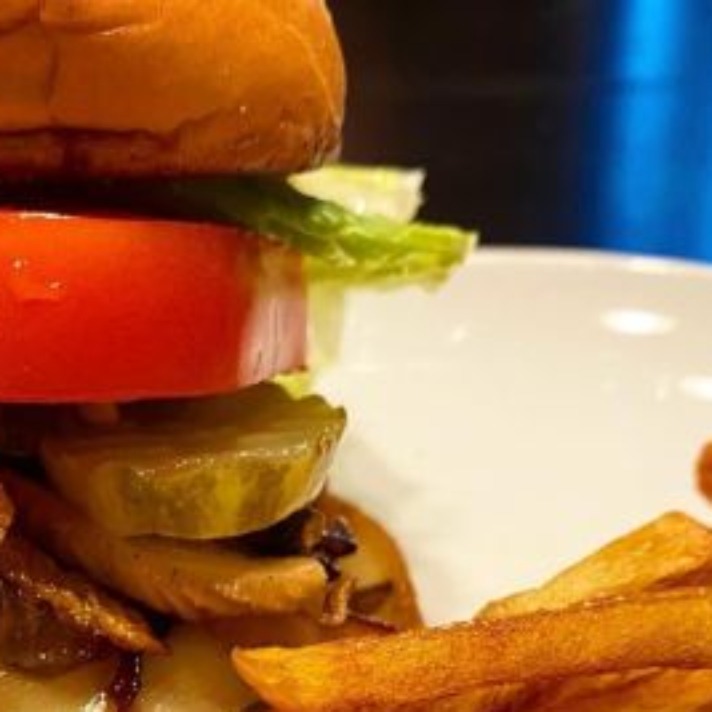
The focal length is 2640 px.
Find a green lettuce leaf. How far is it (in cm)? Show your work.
Pixel: (337, 222)
Edge pixels: (172, 185), (470, 252)
Apparent size = sqrt((470 - 172)**2 + (252 - 185)**2) = 305 px
True size ~ 3.9 cm
Depth = focal length * true size / apparent size = 2640 * 3.9 / 305 = 33.8 cm
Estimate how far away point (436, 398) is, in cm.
40.0
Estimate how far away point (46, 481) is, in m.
0.294
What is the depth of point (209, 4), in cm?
27.4
